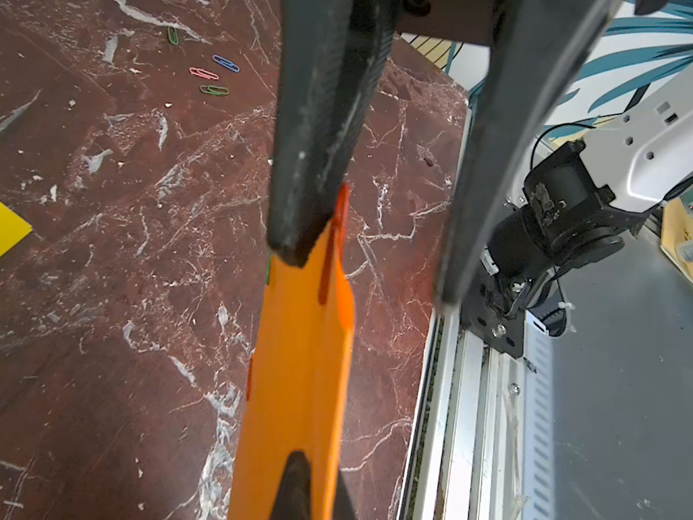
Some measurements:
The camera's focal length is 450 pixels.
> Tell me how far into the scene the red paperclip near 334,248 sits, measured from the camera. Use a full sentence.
Measured from the camera, the red paperclip near 334,248 is 9.0cm away.
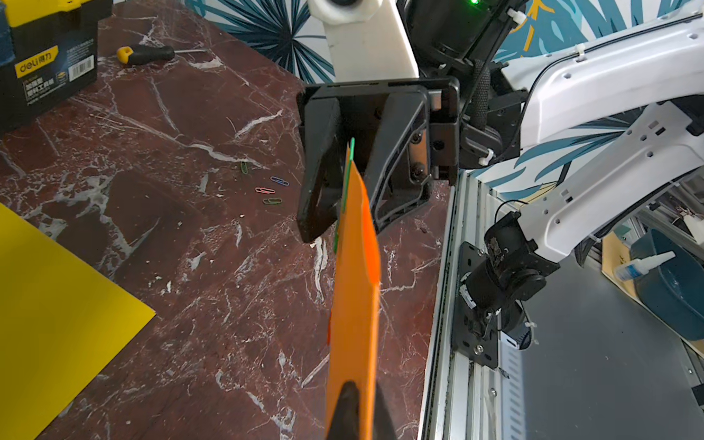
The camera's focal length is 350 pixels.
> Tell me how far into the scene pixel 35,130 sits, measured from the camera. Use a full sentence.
Measured from the camera, pixel 35,130 is 42.0cm away.
